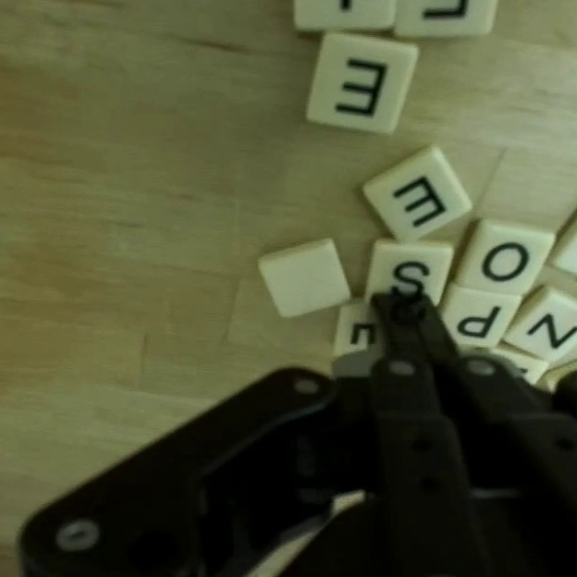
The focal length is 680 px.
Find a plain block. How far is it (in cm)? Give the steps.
Position in the image: (304, 277)
Edge pixels: (269, 290), (342, 267)
Apparent size = √((342 − 269)² + (290 − 267)²) = 77 px
True size ≈ 1.9 cm
Depth = focal length × true size ÷ apparent size = 680 × 1.9 ÷ 77 = 16.8 cm
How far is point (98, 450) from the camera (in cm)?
21.0
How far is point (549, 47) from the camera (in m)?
0.134
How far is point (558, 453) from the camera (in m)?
0.095
